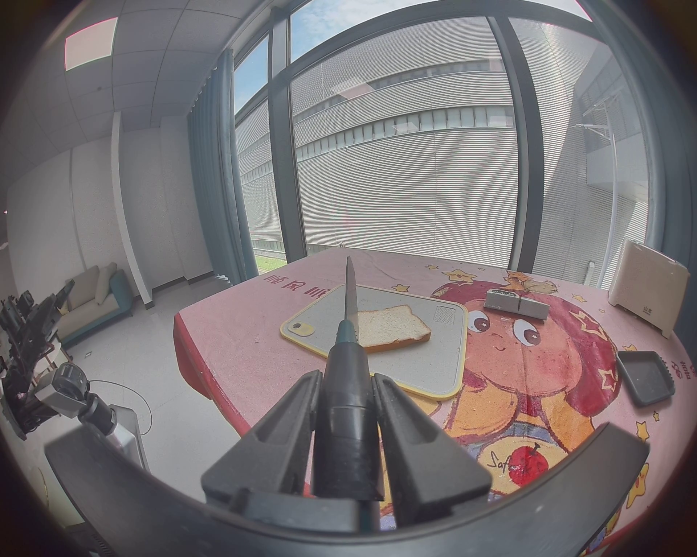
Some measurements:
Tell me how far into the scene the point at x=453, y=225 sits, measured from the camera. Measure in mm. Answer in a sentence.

The camera sees the point at x=453, y=225 at a depth of 859 mm.

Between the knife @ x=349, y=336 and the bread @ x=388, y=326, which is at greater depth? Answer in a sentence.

Between the knife @ x=349, y=336 and the bread @ x=388, y=326, the more distant from the lens is the bread.

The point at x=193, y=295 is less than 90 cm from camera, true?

no

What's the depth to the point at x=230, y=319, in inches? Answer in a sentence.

In this image, the depth of the point at x=230, y=319 is roughly 12 in.

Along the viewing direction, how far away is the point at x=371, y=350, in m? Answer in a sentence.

The point at x=371, y=350 is at a depth of 0.22 m.

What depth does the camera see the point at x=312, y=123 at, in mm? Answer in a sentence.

The point at x=312, y=123 is at a depth of 1066 mm.

